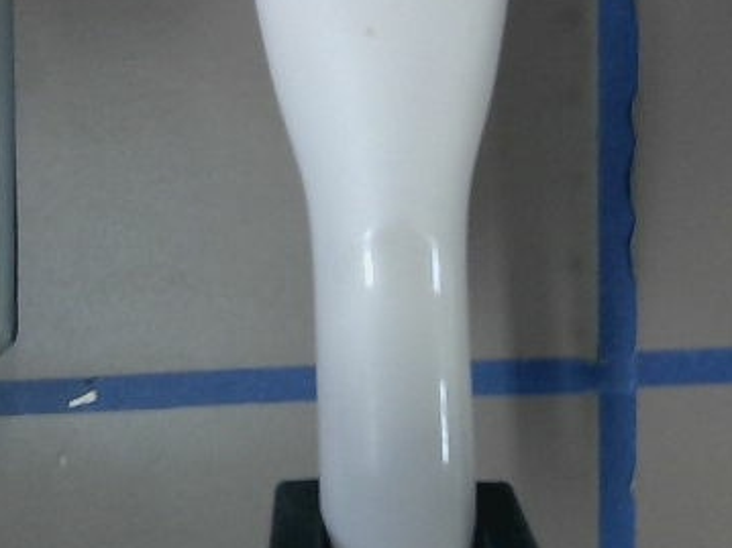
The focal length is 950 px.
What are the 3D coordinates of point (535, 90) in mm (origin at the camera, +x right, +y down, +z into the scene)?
(42, -46, 236)

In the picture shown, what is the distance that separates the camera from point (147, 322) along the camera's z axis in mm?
249

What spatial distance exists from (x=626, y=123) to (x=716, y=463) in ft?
0.31

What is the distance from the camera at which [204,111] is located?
23.6cm

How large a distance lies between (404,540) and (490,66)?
0.07 metres

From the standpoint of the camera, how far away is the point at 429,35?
12.8 centimetres

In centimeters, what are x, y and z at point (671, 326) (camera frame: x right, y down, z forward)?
(7.9, 1.3, 25.1)

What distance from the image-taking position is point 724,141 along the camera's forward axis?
0.24 metres

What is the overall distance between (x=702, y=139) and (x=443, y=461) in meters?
0.14

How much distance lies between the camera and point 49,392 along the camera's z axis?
0.827ft

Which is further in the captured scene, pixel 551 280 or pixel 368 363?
pixel 551 280

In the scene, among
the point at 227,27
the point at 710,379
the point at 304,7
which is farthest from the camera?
the point at 710,379

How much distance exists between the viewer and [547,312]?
250mm

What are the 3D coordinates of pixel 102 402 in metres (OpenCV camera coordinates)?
(-0.070, 0.034, 0.253)

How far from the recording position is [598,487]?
261 mm

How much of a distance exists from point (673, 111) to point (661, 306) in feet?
0.17

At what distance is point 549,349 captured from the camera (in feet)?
0.83

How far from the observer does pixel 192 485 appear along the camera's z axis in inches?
10.19

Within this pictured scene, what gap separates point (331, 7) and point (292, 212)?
4.65 inches

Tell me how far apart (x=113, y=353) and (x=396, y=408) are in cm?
13.4

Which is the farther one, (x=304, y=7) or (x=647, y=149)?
(x=647, y=149)

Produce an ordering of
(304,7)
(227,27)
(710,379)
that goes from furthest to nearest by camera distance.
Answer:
1. (710,379)
2. (227,27)
3. (304,7)

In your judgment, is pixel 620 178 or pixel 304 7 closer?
pixel 304 7
